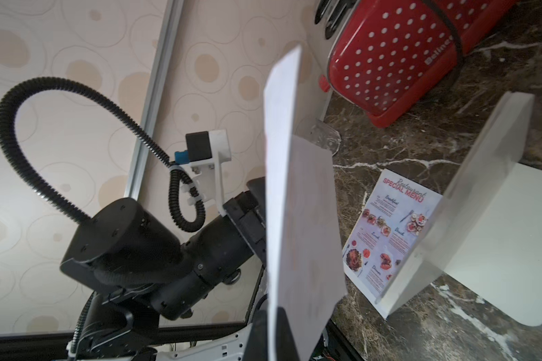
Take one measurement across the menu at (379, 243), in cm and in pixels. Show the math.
Real span ≈ 20.7 cm
Opposite edges: (357, 286), (413, 181)
Span in pixels = sqrt((413 - 357)^2 + (286 - 181)^2) = 119 px
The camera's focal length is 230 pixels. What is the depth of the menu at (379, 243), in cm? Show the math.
Distance = focal length * real span / span in pixels = 230 * 20.7 / 119 = 40.0 cm
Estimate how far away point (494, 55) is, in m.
0.325
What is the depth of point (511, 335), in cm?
25.9
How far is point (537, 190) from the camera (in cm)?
25.0
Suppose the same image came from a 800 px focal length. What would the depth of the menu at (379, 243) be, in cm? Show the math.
Distance = focal length * real span / span in pixels = 800 * 20.7 / 119 = 139.2 cm
